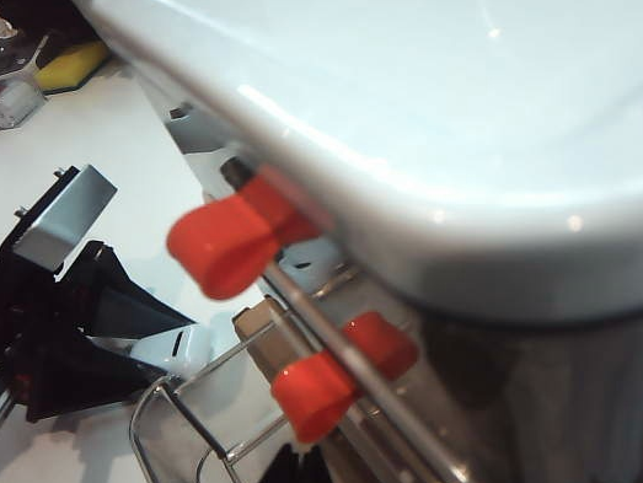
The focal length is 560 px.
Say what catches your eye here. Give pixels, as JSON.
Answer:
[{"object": "red tag", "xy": [330, 382]}]

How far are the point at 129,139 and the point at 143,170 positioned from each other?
89 millimetres

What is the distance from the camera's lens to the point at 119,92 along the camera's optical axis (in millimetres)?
794

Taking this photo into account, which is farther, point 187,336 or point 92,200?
point 187,336

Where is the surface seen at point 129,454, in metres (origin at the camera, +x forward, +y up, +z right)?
(0.342, -0.128, -0.115)

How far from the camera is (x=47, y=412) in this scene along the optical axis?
333 millimetres

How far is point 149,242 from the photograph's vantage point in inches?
19.81

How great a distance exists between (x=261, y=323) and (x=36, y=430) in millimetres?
222

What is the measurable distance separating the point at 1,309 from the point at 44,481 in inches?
4.46

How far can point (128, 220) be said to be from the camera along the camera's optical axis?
54.0cm

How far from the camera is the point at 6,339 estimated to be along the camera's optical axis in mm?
316

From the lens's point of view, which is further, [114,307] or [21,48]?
[21,48]

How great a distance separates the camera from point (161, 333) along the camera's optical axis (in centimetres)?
37.4

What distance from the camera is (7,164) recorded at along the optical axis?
728 millimetres

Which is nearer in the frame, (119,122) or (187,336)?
(187,336)

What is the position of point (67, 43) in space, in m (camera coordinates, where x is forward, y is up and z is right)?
(0.931, 0.316, -0.406)

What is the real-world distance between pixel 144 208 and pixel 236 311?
0.20 meters

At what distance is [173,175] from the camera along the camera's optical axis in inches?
22.78
